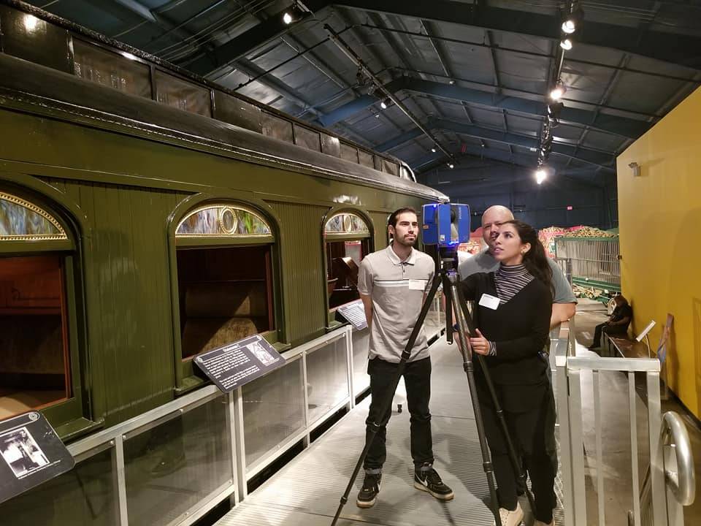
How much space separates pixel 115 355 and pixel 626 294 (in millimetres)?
10722

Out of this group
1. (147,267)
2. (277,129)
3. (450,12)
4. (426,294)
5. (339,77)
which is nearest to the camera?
(147,267)

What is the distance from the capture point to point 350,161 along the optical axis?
6590mm

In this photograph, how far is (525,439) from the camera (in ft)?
9.16

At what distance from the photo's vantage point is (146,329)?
117 inches

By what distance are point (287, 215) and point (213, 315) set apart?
155 cm

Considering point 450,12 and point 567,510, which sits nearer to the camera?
point 567,510

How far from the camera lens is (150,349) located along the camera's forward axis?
3.00m

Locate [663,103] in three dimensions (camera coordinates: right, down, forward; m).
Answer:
(7.03, -3.58, 10.58)

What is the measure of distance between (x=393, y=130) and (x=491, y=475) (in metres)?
17.9

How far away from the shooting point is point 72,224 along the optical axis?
8.41ft

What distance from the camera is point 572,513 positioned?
2.35m

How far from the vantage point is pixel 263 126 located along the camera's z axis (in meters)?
4.88

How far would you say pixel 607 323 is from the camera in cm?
1009

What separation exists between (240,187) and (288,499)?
2458mm

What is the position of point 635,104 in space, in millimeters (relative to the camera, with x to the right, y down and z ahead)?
(6765, -3768, 11172)

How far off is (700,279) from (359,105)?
34.6ft

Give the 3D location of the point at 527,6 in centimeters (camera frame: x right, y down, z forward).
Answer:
(299, -434, 796)

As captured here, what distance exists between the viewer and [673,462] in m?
2.04

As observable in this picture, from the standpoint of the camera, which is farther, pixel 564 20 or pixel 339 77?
pixel 339 77

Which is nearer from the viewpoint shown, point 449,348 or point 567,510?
point 567,510

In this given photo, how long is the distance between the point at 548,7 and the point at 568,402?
7.80 meters

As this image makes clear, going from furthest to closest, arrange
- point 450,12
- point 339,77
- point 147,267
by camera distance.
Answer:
1. point 339,77
2. point 450,12
3. point 147,267
